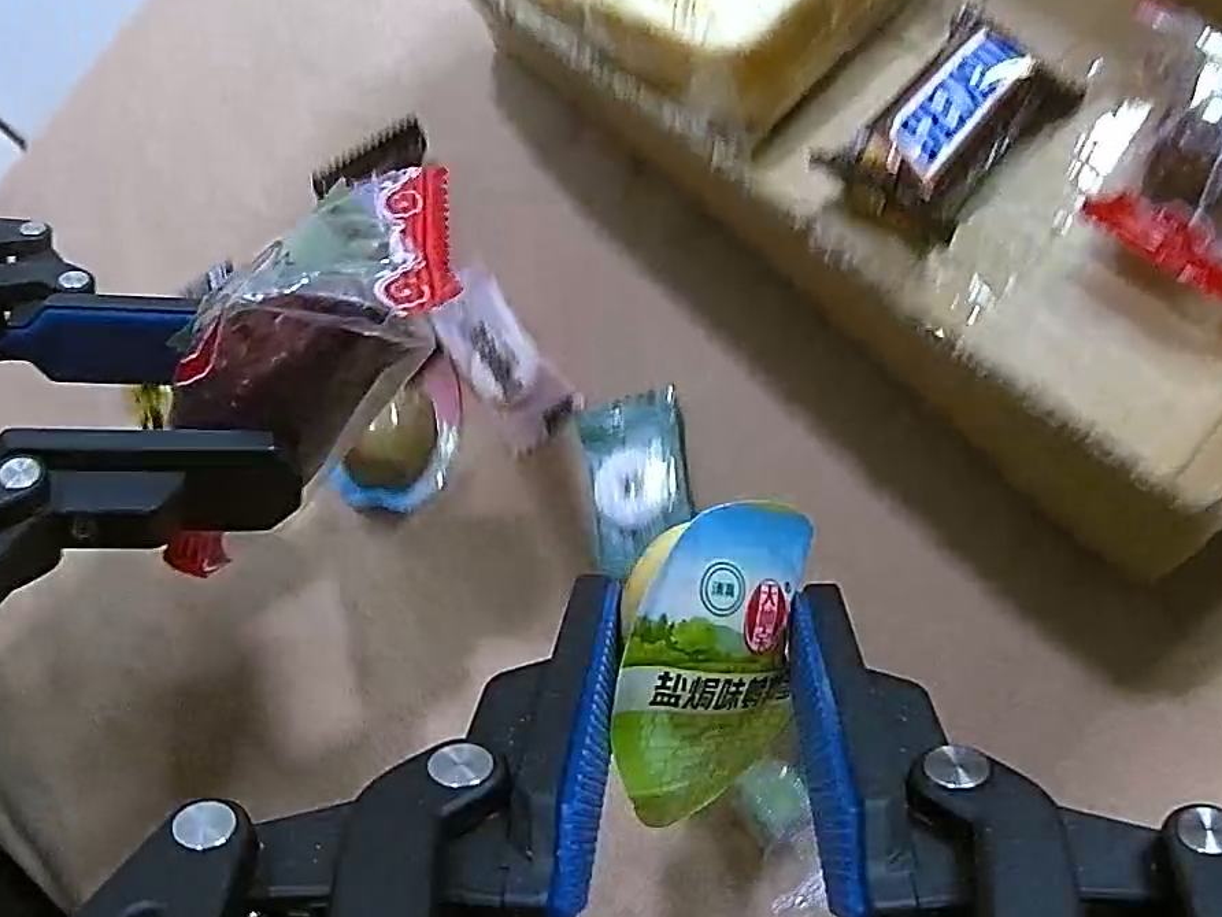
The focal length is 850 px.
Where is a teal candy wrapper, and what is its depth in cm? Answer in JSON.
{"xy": [637, 473], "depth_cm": 19.3}
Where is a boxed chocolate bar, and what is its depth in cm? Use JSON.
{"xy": [959, 110], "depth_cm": 18.7}
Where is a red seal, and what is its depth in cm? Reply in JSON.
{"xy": [1189, 251], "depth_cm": 16.4}
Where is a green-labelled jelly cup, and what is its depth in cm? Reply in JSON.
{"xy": [713, 679], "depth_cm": 11.1}
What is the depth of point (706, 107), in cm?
20.2
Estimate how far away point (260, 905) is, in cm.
6.1
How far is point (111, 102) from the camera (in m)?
0.331
